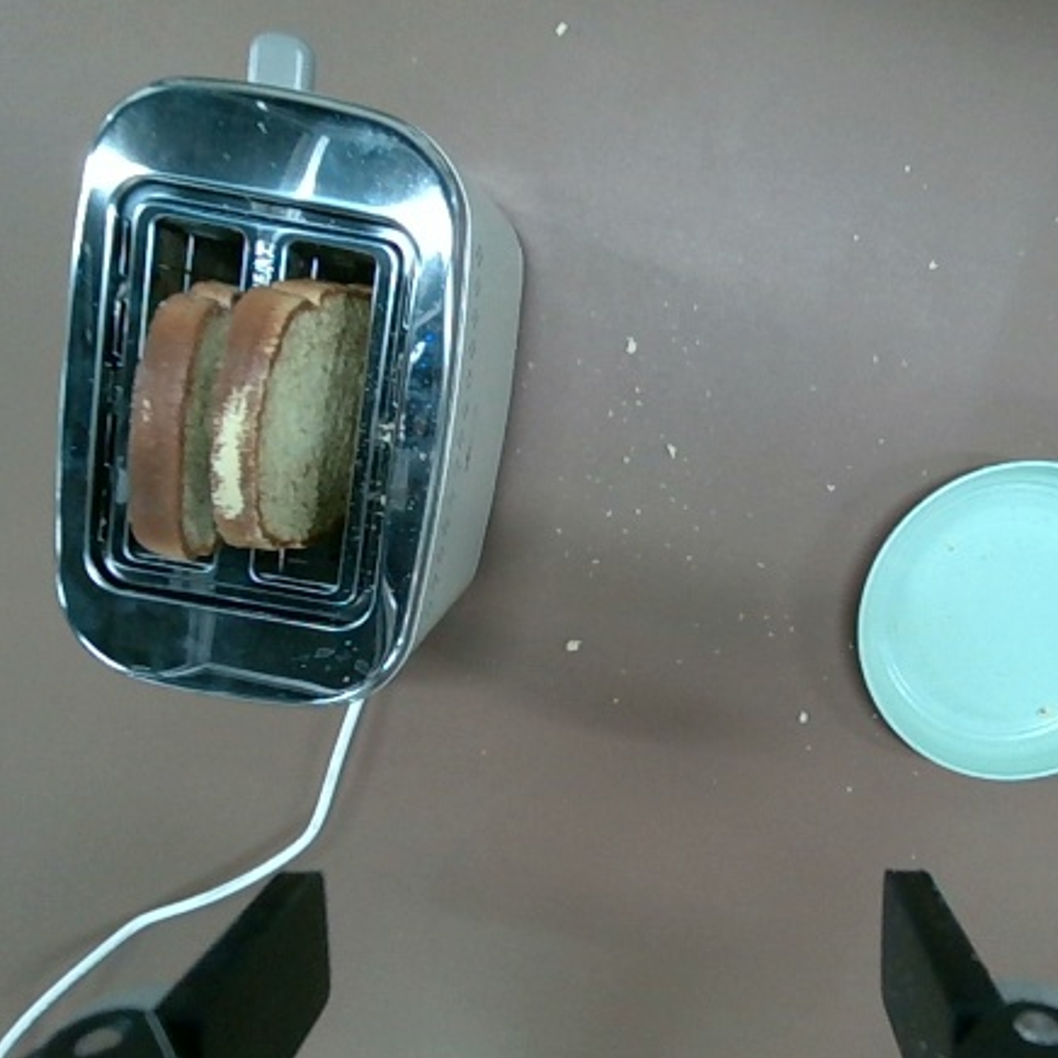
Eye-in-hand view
With the bread slice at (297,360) as the fixed target, is the toaster moved down or up in the image?
Down
camera fixed. does the bread slice move left or right to get centred horizontally?
Right
right or left: to end up in the horizontal centre of the frame, which way does the toaster move?
Right
